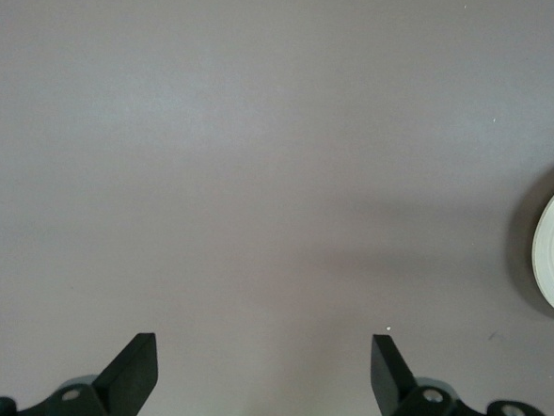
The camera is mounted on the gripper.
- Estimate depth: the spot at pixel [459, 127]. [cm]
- 58.6 centimeters
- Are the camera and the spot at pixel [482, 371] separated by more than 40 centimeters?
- Yep
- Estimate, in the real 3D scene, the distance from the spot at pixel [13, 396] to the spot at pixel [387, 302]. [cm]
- 73.9 centimeters
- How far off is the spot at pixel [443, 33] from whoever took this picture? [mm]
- 565 millimeters
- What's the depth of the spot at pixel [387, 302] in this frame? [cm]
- 63.7 centimeters
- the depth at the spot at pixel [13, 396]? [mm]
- 707 millimeters
